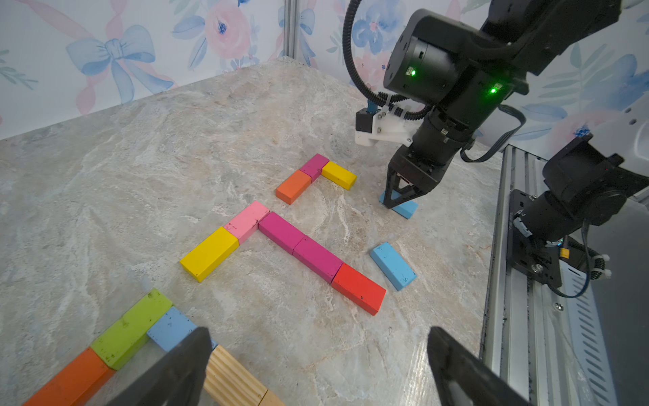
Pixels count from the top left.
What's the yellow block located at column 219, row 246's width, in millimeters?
33
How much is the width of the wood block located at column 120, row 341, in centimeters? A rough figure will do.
3
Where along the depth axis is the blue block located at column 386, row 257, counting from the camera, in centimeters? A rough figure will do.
30
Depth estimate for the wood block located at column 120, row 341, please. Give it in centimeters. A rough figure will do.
20
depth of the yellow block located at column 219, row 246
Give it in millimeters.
277
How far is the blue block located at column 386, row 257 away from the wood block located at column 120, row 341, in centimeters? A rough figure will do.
29
